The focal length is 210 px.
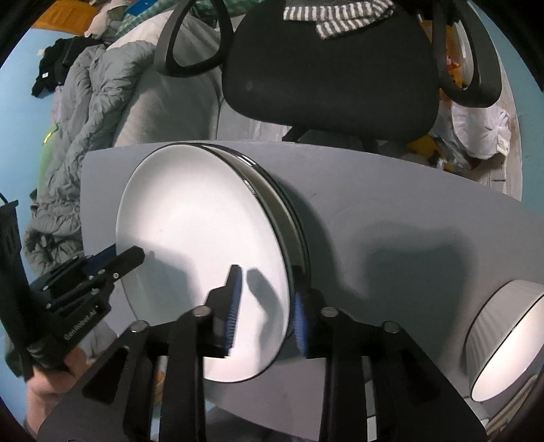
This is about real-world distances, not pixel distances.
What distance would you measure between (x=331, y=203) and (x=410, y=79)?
13.63 inches

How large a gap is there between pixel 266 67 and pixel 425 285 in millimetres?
444

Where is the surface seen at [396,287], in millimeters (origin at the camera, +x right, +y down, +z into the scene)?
(96, 48, 124)

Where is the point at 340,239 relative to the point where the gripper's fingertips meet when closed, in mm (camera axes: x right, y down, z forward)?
(52, -24, 8)

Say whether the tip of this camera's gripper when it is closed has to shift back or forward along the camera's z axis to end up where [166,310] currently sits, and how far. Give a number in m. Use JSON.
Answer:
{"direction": "forward", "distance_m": 0.041}

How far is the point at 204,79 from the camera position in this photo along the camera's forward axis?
0.767 m

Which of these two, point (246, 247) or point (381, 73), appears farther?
point (381, 73)

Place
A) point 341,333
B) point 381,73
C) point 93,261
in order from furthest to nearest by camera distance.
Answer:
point 381,73 > point 93,261 > point 341,333

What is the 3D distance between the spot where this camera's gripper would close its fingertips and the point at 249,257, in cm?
1.9

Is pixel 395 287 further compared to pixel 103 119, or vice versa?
pixel 103 119

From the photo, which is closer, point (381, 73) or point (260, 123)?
point (381, 73)

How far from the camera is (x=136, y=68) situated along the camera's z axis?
0.475 m

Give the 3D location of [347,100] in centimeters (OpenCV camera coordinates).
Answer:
(14.9, -21.3, 30.5)

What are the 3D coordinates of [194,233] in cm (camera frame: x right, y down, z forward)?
(-5.5, 1.0, 16.0)

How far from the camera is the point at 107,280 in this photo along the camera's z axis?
0.122m

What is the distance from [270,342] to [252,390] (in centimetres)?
15.4

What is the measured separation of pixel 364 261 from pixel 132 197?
188 millimetres

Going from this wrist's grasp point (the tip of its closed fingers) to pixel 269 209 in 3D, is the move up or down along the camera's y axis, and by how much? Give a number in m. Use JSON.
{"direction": "up", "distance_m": 0.042}

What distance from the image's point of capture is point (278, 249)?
0.102m

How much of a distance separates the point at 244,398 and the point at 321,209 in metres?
0.262

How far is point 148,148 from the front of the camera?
0.664 ft

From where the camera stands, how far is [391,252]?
0.406 ft

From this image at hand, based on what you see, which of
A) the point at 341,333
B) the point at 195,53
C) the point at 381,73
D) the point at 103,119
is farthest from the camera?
the point at 195,53

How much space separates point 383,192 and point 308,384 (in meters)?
0.194

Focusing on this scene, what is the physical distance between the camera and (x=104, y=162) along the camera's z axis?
25.2cm

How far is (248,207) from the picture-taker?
0.129 m

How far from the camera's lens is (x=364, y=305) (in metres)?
0.135
